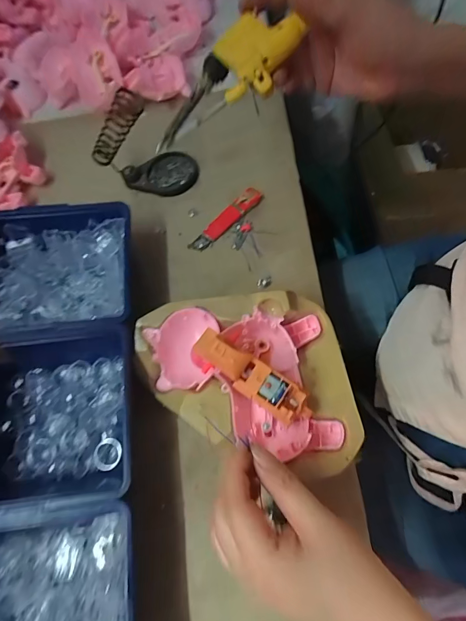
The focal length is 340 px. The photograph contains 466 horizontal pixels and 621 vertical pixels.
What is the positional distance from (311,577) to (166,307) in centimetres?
22.7

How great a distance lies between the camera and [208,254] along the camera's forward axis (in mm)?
393

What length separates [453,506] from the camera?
1.039 ft

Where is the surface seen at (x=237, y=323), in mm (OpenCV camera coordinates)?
(4, 11, 303)

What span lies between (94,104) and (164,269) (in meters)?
0.263

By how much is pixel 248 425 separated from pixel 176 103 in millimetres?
455

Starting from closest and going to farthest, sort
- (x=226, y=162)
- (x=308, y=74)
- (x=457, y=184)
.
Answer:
(x=308, y=74) → (x=226, y=162) → (x=457, y=184)

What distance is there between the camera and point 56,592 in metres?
0.272

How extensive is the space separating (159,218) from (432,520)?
1.475 ft

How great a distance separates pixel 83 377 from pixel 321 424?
9.32 inches

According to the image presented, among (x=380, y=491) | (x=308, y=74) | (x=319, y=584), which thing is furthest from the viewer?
(x=380, y=491)

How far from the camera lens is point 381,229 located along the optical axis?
2.924ft

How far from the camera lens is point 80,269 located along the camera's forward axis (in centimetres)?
37.5

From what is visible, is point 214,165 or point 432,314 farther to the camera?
point 214,165

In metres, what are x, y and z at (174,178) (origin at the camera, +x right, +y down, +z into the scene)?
(-0.075, -0.170, 0.437)

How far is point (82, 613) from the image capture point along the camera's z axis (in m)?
0.261

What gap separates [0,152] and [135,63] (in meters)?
0.230

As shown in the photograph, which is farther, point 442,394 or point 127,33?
point 127,33

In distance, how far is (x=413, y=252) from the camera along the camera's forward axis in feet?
1.399

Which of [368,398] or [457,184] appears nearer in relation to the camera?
[368,398]

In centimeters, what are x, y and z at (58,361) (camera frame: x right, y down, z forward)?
(-18.1, 5.2, 35.0)

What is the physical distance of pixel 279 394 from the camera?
0.803 ft

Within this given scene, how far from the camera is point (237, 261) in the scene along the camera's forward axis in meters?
0.386
